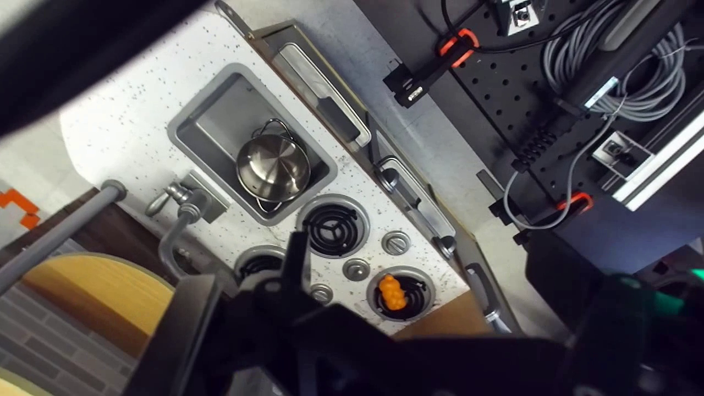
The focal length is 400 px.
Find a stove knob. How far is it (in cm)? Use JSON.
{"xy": [394, 241], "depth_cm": 75.1}
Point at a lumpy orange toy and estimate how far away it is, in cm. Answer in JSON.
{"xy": [389, 286], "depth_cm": 75.4}
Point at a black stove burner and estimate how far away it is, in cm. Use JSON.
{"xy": [331, 226], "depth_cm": 74.3}
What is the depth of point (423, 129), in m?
1.284
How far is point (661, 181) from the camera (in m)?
0.540
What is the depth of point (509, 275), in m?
1.499
